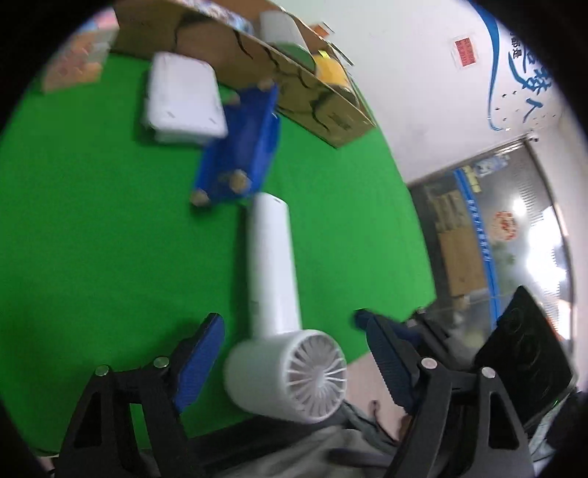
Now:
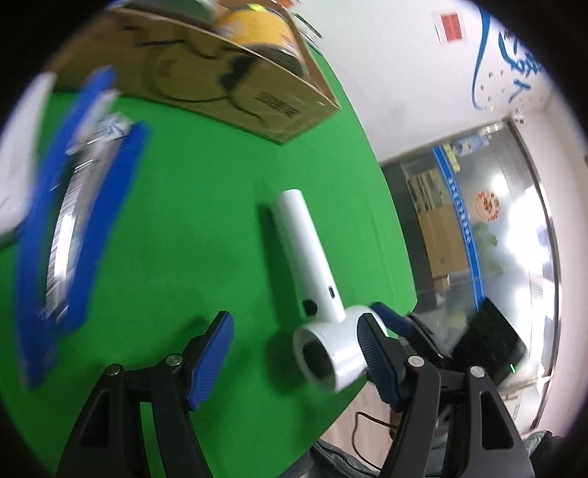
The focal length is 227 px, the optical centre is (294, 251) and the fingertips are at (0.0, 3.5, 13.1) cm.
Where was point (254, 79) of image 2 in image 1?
[329, 104]
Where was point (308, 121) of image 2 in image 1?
[355, 133]
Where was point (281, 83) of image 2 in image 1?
[344, 108]
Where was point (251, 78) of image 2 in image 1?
[328, 104]
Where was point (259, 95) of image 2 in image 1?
[330, 114]
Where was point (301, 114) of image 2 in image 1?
[352, 129]
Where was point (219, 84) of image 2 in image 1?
[311, 106]
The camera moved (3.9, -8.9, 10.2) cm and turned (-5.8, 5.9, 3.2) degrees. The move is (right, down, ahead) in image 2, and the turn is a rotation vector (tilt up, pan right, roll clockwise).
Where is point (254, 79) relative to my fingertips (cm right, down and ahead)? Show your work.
In image 1: (329, 104)
Lens distortion: too large to triangulate
Depth by eye ≈ 11.6 cm
Right of the camera ≈ -2.7 cm
Down from the camera ≈ -11.4 cm
Offset = (right, down, depth) - fingertips = (-2.7, -11.4, 11.6) - (0.0, 3.5, 13.1) = (-2.7, -14.9, -1.5) cm
Between the fingers? no
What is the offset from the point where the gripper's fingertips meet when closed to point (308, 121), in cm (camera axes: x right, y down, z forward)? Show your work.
In image 1: (355, 133)
Lens distortion: too large to triangulate
Depth by eye ≈ 18.0 cm
Right of the camera ≈ 1.2 cm
Down from the camera ≈ -11.8 cm
Offset = (right, down, depth) - fingertips = (1.2, -11.8, 18.0) - (0.0, 3.5, 13.1) = (1.2, -15.3, 4.9) cm
Between the fingers? no
